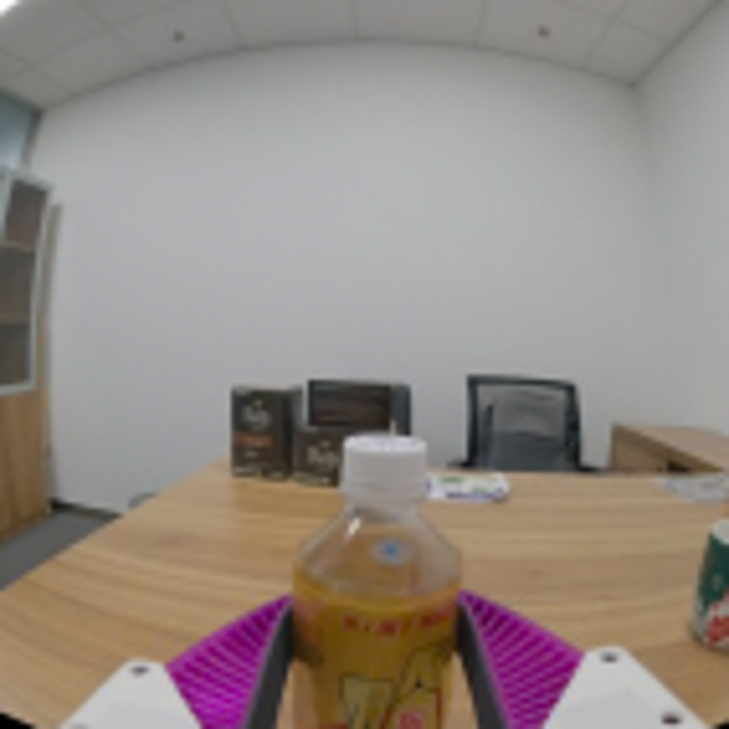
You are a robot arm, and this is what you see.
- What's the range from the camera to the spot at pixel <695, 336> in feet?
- 5.0 ft.
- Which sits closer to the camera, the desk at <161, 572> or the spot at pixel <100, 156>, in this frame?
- The desk at <161, 572>.
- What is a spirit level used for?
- Checking whether a surface is level
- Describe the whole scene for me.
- A gripper with purple ribbed fingers holds a plastic bottle of yellow-orange drink with a white cap above a wooden table. Dark boxes, a flat packet and a green can are on the table, with dark office chairs behind it. The room has plain white walls, a panelled ceiling and a glass-fronted cabinet on the left.
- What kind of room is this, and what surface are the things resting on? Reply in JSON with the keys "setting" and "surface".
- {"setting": "office or meeting room", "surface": "wooden table"}
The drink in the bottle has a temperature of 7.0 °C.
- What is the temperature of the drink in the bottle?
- The drink in the bottle is at 7.0 °C.
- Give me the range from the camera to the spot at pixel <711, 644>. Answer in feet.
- 0.7 ft.
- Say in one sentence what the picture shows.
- The picture shows a gripper holding a capped drink bottle at a wooden table in an office-like room.
